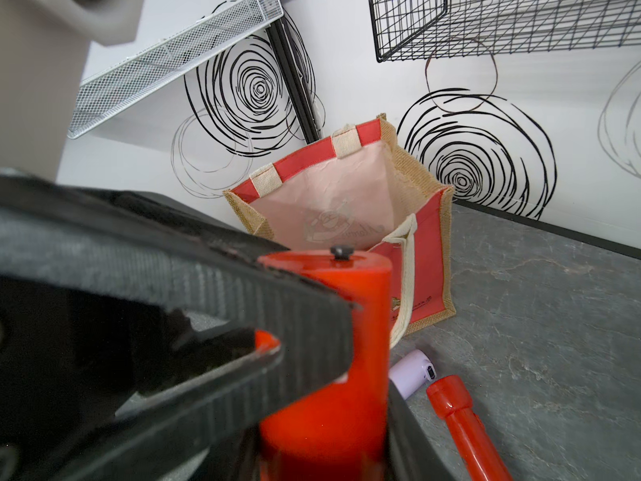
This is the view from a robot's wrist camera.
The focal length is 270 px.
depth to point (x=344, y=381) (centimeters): 6.1
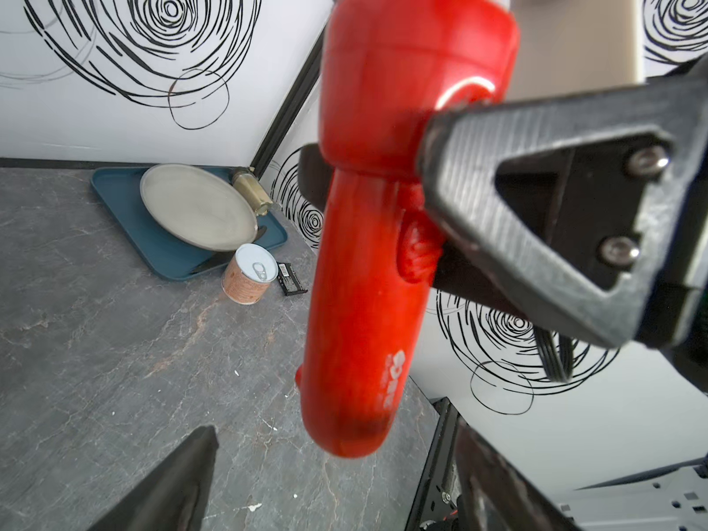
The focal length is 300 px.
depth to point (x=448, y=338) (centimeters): 67.7
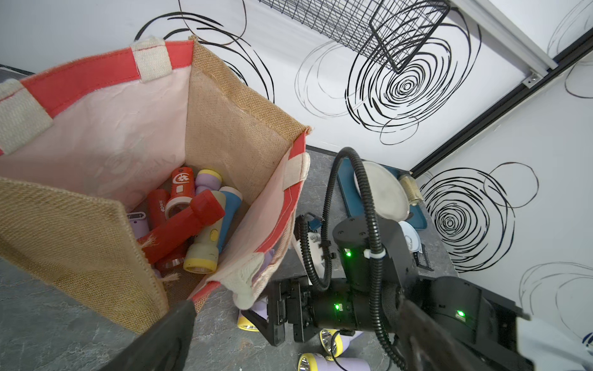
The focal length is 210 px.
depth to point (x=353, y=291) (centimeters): 24.2
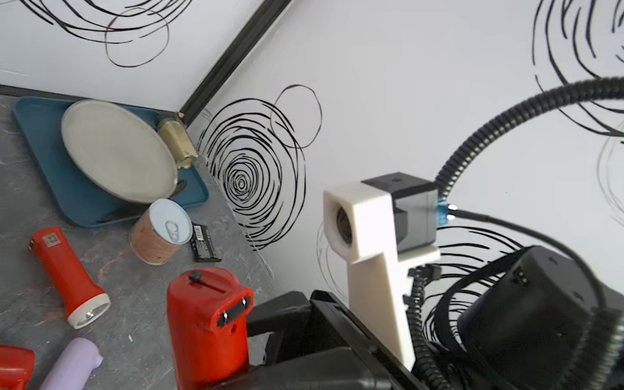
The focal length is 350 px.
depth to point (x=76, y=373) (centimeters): 31.5
